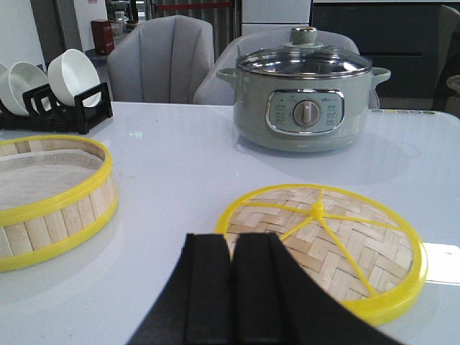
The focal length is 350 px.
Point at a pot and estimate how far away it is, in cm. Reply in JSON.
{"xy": [305, 99], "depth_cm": 54.3}
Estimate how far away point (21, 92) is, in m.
0.76
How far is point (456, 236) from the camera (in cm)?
41.1
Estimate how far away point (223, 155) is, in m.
0.62
